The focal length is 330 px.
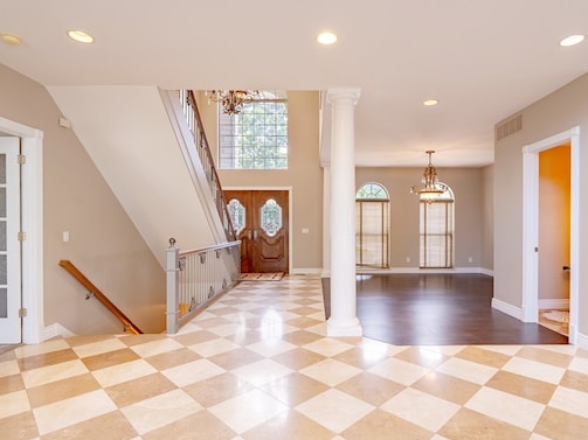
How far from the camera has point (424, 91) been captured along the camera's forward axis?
3.83 meters

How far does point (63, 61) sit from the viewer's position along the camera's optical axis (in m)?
3.41

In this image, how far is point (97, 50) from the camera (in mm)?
3179

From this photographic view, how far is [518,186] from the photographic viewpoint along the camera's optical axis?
168 inches

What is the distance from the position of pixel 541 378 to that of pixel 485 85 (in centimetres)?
304

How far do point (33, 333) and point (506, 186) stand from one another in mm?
6218

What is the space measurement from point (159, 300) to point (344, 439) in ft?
19.0

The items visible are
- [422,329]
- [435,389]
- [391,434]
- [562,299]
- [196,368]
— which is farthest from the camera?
[562,299]

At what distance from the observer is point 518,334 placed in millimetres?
3656

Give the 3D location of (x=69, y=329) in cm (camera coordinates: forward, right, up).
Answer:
(424, -275, -137)

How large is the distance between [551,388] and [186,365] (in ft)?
10.1

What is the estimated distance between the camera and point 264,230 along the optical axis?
8999 millimetres

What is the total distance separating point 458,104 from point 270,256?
6.07 metres

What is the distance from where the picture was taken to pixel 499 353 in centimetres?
311

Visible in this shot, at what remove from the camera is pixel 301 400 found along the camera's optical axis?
2351 mm

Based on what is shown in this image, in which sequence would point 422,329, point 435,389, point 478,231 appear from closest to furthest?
point 435,389
point 422,329
point 478,231

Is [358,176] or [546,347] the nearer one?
[546,347]

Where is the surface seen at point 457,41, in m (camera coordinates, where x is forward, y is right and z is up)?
(2.72, 1.39, 1.51)

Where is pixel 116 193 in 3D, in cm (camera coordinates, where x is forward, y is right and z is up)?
(525, -269, 40)

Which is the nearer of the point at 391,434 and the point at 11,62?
the point at 391,434

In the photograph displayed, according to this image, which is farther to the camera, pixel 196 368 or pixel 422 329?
pixel 422 329

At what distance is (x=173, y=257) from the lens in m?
4.05

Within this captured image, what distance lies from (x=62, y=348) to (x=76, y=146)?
248 cm
